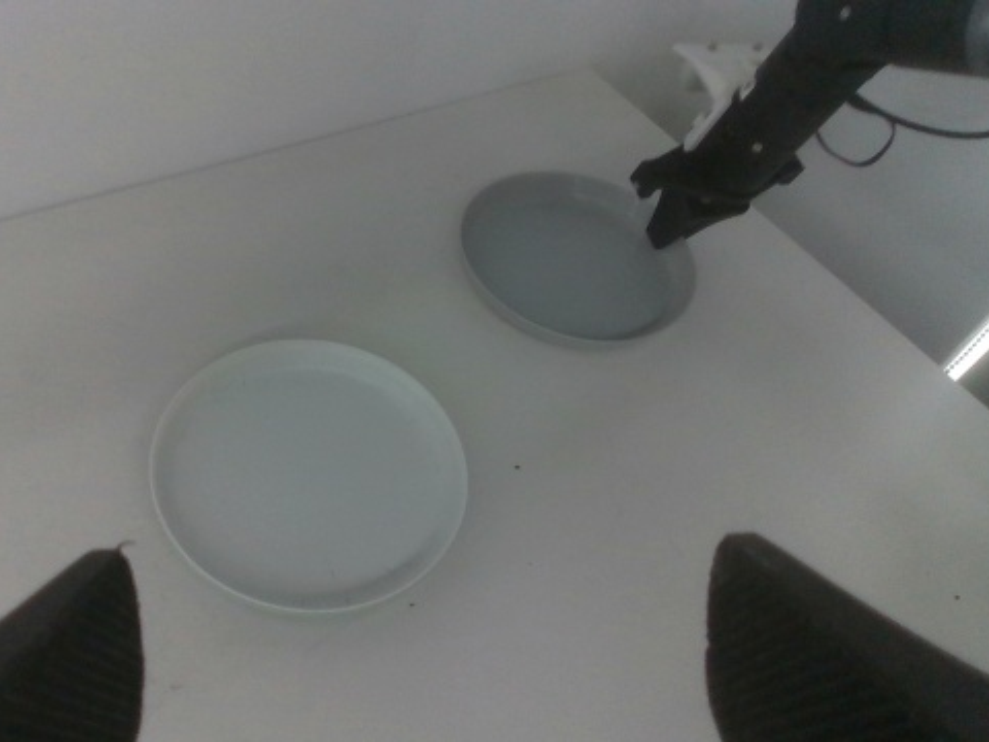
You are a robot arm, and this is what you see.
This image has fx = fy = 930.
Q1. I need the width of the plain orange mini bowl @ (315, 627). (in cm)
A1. I can't spot any plain orange mini bowl.

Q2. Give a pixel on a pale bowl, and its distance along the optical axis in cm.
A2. (308, 473), 58.2 cm

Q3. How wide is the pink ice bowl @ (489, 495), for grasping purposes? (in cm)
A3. The camera can't see the pink ice bowl from here.

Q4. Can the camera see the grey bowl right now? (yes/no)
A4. yes

